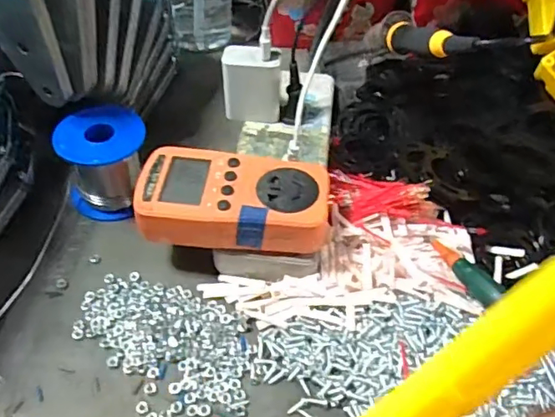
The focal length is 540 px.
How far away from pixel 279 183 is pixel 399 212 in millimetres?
96

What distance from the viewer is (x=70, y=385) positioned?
33.9 cm

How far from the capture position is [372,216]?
404mm

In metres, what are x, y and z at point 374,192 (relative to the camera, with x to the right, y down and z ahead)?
(0.075, -0.013, 0.418)

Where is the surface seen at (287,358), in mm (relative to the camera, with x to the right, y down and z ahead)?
(6, 97, 350)

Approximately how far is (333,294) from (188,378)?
113 millimetres

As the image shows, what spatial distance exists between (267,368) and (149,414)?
7.7 centimetres

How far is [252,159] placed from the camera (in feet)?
1.28

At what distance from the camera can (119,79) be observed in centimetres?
46.5

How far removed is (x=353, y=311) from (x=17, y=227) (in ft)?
0.92

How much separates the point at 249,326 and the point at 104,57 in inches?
10.00

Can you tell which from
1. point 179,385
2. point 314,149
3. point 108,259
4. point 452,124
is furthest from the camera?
point 452,124

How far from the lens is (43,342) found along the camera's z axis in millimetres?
358

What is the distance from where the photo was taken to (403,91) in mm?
547

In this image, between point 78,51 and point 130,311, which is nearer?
point 130,311

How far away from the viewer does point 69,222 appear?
17.10 inches

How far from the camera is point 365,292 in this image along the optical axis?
0.38m

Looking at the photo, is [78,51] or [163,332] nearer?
[163,332]

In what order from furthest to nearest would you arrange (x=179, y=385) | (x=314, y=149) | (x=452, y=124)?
(x=452, y=124) → (x=314, y=149) → (x=179, y=385)

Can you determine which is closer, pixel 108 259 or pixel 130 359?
pixel 130 359

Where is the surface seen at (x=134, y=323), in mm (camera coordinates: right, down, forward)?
(-97, 77, 364)

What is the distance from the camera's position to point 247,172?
14.96 inches

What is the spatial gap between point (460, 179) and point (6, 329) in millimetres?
361
